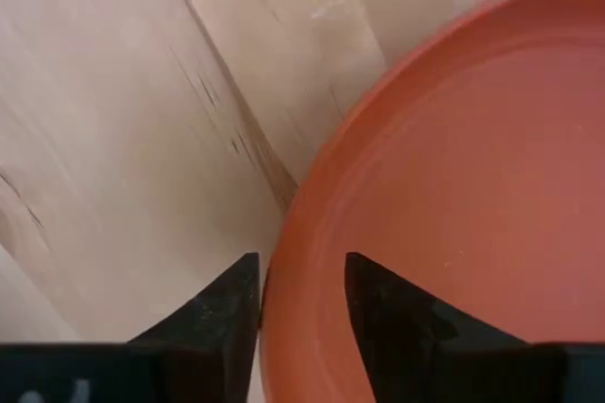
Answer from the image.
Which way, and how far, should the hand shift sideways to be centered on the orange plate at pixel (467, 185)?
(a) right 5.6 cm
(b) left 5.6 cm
(a) right 5.6 cm
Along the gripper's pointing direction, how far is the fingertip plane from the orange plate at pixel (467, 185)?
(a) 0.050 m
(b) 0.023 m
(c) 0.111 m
(b) 0.023 m
